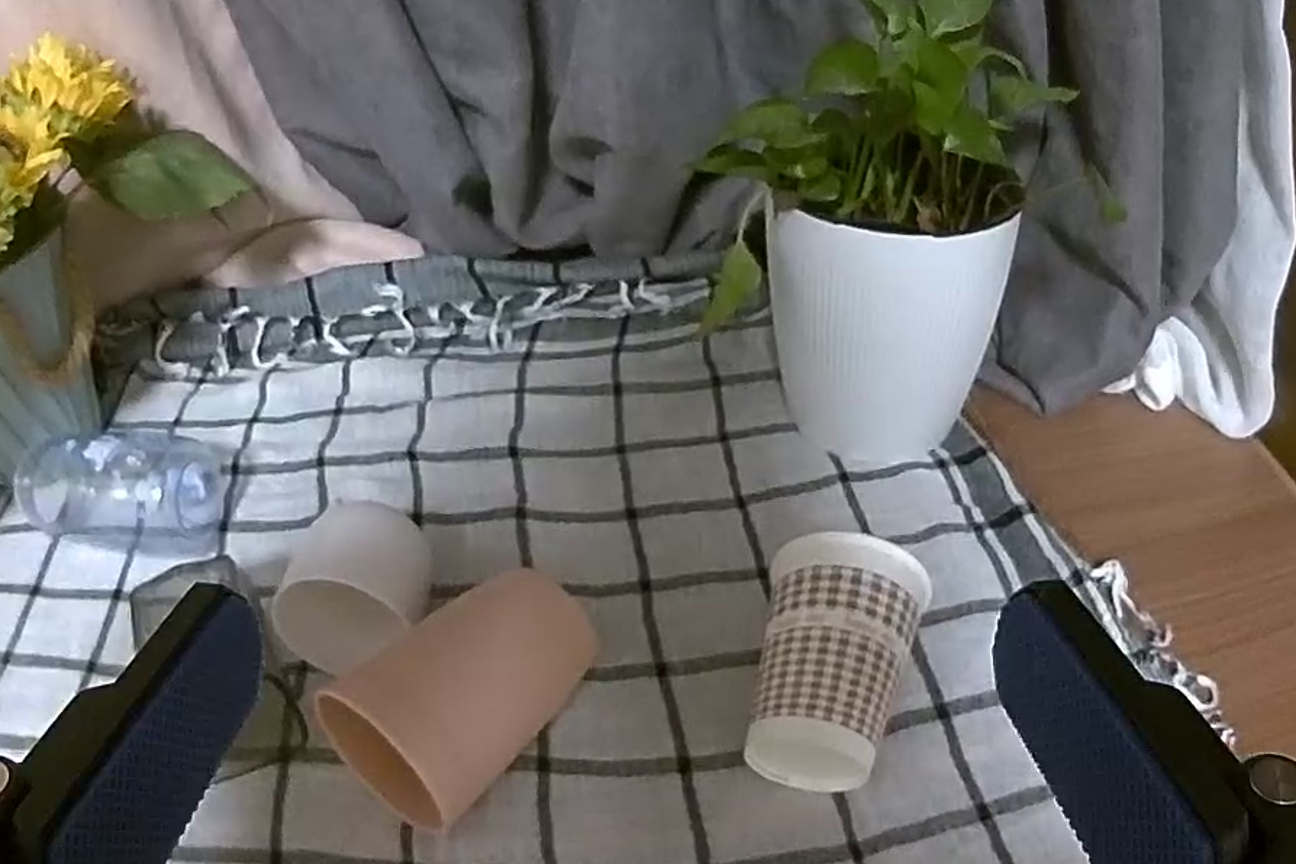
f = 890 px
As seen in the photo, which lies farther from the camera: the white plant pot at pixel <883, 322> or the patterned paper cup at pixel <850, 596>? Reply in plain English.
The white plant pot, it's more distant.
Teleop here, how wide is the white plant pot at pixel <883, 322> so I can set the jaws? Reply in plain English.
I'd put it at 0.119 m.
